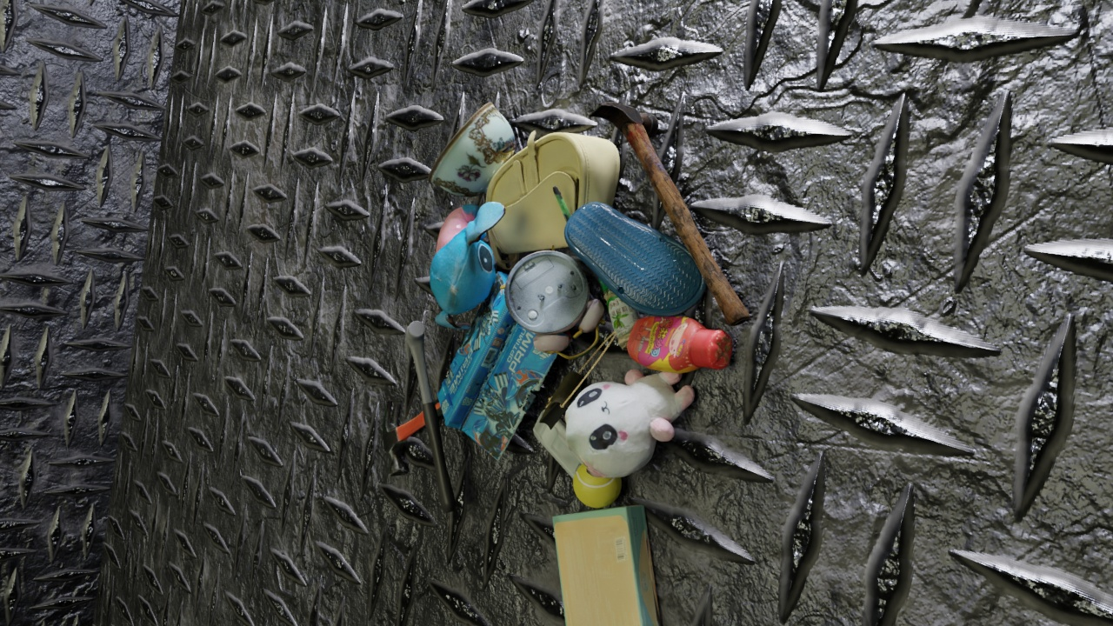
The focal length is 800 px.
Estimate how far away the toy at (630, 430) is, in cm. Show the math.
Edge pixels: (569, 406), (690, 405)
True size ≈ 15.7 cm
Size in pixels = sqrt((690 - 569)^2 + (406 - 405)^2) = 121 px
Depth = focal length * true size / size in pixels = 800 * 15.7 / 121 = 103.8 cm
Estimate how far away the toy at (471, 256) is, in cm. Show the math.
Edge pixels: (468, 206), (452, 327)
True size ≈ 18.6 cm
Size in pixels = sqrt((468 - 452)^2 + (327 - 206)^2) = 122 px
Depth = focal length * true size / size in pixels = 800 * 18.6 / 122 = 122.0 cm
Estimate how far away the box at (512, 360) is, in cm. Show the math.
Edge pixels: (501, 272), (497, 459)
True size ≈ 28.4 cm
Size in pixels = sqrt((501 - 497)^2 + (459 - 272)^2) = 187 px
Depth = focal length * true size / size in pixels = 800 * 28.4 / 187 = 121.5 cm
